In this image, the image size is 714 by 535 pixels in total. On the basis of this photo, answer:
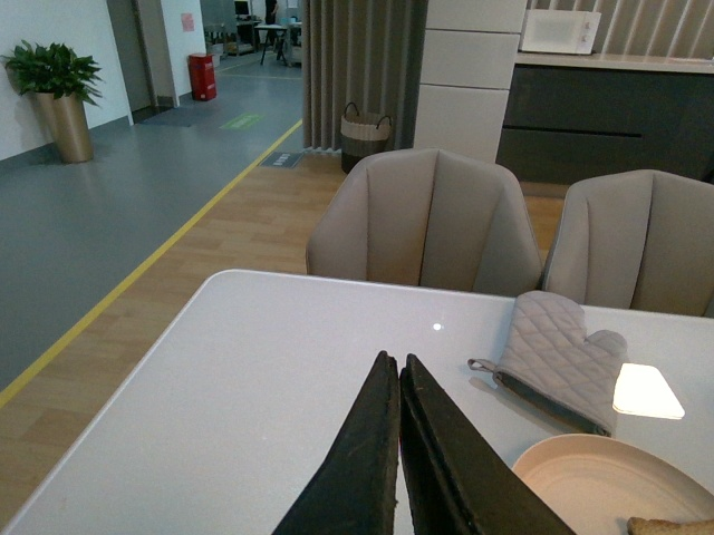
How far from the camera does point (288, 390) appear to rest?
0.570 m

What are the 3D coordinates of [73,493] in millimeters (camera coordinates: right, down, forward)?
(-283, 219, 440)

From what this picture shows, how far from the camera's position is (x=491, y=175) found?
2.740ft

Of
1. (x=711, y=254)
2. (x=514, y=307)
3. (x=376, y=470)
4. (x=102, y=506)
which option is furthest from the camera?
(x=711, y=254)

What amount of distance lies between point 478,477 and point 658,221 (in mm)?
954

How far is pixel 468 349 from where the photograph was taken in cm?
64.7

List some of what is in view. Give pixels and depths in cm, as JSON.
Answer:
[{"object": "plate", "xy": [591, 480], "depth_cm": 45.9}]

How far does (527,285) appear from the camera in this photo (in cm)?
81.8

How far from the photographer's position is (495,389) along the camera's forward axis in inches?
22.68

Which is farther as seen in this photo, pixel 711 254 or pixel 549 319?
pixel 711 254

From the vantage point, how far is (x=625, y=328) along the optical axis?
0.702 metres

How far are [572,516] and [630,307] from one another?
593 mm

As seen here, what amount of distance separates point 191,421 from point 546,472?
1.308ft

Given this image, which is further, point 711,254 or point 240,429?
point 711,254

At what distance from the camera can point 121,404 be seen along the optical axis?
21.24 inches

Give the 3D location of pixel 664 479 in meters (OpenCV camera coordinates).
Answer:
(0.313, 0.210, 0.449)

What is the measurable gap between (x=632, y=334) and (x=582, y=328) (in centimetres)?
9.9

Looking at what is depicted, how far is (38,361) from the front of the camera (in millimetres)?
1554
